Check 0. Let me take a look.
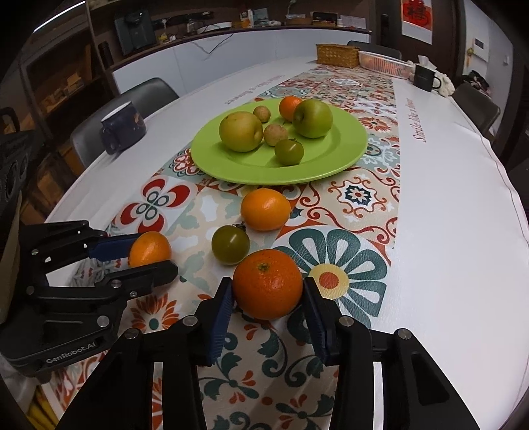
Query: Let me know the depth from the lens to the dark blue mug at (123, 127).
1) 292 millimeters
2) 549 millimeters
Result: 1
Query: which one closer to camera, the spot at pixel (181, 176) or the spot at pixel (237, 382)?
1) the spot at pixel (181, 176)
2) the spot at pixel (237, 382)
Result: 2
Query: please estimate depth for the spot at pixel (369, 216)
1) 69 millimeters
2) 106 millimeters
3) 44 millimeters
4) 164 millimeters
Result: 4
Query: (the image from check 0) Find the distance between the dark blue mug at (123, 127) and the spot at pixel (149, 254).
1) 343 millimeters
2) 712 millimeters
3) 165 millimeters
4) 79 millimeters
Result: 1
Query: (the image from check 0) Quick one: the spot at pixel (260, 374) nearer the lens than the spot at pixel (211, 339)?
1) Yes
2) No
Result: 2
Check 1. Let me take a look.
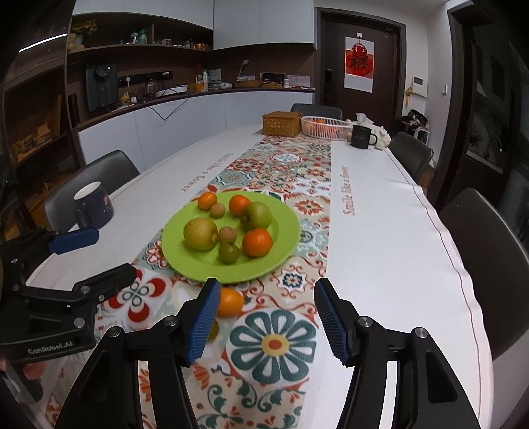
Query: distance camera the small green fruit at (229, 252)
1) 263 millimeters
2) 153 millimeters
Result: 1
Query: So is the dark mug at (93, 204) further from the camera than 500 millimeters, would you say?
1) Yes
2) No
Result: 2
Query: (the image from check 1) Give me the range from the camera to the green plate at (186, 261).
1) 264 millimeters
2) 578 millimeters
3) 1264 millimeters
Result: 1
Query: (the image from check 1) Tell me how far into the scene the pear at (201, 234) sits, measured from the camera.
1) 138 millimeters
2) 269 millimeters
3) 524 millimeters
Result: 2
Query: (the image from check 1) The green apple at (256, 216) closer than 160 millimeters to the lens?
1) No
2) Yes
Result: 1
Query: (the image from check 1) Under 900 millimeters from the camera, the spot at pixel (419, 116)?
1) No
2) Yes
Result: 1
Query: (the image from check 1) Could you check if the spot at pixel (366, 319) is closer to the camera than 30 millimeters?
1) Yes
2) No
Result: 2
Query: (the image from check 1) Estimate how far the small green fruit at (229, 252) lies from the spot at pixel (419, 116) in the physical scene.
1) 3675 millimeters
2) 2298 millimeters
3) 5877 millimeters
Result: 2
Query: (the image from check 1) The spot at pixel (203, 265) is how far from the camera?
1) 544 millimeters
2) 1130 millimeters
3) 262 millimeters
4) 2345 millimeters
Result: 3
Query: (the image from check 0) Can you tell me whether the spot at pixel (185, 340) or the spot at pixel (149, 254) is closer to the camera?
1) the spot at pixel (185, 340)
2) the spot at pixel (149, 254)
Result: 1
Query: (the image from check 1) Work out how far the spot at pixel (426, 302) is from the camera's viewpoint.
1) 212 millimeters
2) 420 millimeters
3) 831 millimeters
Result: 1
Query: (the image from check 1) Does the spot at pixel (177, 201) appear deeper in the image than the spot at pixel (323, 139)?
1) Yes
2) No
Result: 2
